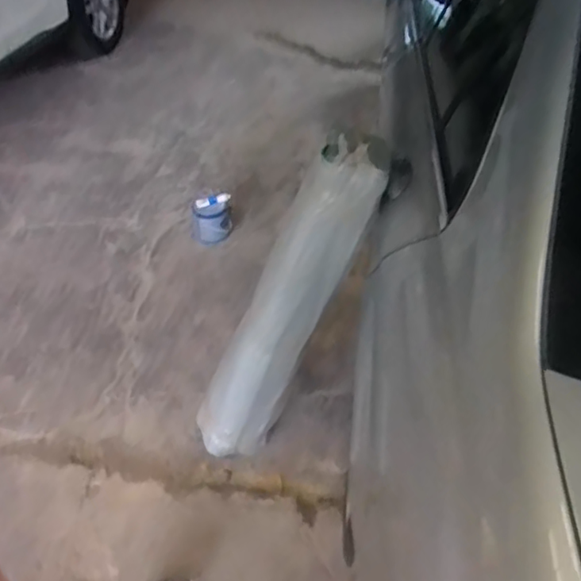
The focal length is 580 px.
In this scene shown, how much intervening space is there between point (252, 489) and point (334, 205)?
939mm

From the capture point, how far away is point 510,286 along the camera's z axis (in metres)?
0.986

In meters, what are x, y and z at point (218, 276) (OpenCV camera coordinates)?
(-0.308, -0.059, 2.504)

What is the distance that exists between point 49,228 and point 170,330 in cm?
93.5

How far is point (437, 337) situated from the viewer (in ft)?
3.658

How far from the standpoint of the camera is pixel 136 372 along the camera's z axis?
2062mm

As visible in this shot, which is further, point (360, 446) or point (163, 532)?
point (163, 532)

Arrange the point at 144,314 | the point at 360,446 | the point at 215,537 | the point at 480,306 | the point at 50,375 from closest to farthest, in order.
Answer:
the point at 480,306
the point at 360,446
the point at 215,537
the point at 50,375
the point at 144,314

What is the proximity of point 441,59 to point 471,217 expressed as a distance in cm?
101.0

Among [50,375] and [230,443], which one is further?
[50,375]

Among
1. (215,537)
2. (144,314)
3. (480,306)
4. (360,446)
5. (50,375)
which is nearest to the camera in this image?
(480,306)

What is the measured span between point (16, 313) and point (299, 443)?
4.370 ft

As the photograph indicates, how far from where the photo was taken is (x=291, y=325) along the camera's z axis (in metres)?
1.457

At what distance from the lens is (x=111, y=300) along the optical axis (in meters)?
2.380

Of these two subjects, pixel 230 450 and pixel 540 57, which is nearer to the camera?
pixel 540 57

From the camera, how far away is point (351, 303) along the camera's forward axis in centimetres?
217.8

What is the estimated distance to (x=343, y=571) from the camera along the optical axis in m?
1.528

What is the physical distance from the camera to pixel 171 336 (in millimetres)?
2190

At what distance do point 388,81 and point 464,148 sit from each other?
3.088 ft

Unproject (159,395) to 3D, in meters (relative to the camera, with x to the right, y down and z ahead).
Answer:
(-0.447, 0.359, 1.990)

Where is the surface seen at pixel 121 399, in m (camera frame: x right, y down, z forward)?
(-0.570, 0.369, 1.975)

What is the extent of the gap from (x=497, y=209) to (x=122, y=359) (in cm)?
147.4

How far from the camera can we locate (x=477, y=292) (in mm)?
1053
